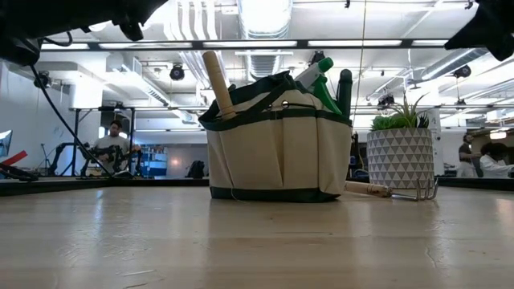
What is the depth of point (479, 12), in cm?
44.6
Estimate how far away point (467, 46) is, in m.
0.467
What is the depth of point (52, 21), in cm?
33.9
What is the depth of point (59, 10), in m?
0.334
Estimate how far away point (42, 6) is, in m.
0.327
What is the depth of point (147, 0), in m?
0.398
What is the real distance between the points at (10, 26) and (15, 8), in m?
0.022
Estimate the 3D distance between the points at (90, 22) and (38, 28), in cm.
6.1
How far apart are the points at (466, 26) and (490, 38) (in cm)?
4.3
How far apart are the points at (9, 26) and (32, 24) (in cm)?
2.3
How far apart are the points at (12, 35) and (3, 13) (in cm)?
7.6
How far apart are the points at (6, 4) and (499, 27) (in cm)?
70.3
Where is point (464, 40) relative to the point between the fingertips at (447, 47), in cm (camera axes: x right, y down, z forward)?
1.2, -0.4, -2.4
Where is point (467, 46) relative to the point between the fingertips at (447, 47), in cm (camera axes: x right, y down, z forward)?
2.3, 0.3, -1.5
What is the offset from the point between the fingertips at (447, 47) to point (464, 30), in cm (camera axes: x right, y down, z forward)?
1.3, -2.1, -2.2
